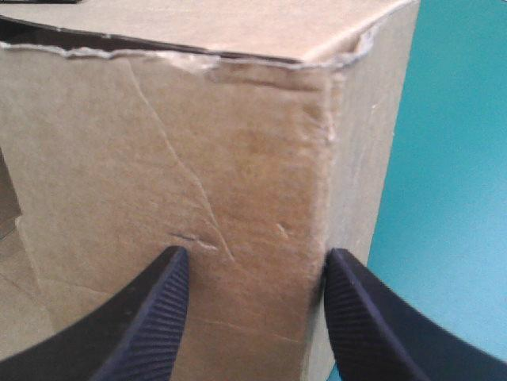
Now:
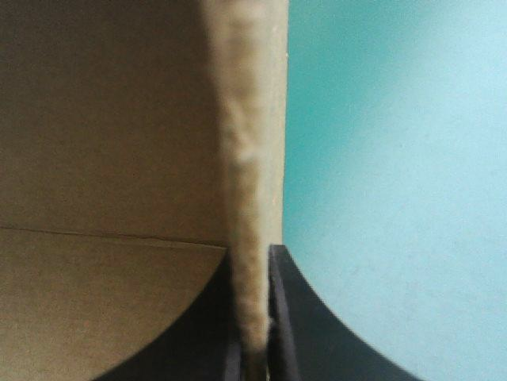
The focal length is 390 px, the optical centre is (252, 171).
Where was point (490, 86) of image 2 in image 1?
out of view
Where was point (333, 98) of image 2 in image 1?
[419, 148]
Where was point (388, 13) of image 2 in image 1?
[493, 82]
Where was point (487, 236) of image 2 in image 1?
out of view
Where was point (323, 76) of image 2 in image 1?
[415, 128]
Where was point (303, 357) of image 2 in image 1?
on the gripper
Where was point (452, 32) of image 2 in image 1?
out of view
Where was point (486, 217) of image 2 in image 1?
out of view
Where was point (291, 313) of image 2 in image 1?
on the gripper
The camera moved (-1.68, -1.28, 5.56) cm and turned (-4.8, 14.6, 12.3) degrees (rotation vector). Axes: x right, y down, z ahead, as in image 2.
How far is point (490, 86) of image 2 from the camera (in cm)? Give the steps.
In image 1: out of view, so can't triangulate
Depth by eye ≈ 27.4 cm
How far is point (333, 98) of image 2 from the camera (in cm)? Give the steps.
In image 1: (419, 148)
Lens distortion: small
With the camera's turn undone = (419, 148) rotated by (4.8, -14.6, -12.3) degrees = (301, 95)
Parallax in x = 301 - 333 = -32 px
Pixels from centre = 301 - 252 = 49 px
Depth = (focal length * move right - pixels from centre * move ahead) / parallax = (390 * (-1.68) - 49 * 5.56) / (-32) = (-655.2 - 272.44) / (-32) = -927.64 / (-32) = 29.0 cm
